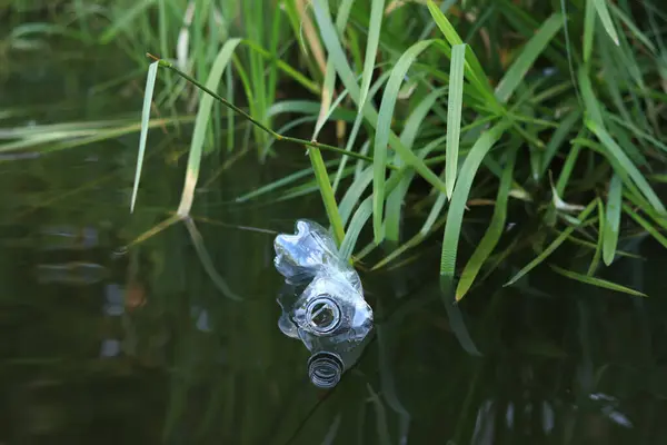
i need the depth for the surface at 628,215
0.972 metres
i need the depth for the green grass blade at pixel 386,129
0.814 metres
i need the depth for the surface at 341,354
0.776 metres
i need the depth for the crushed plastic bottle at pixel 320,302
0.775 metres
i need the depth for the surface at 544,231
0.945 metres
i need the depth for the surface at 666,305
0.834 metres
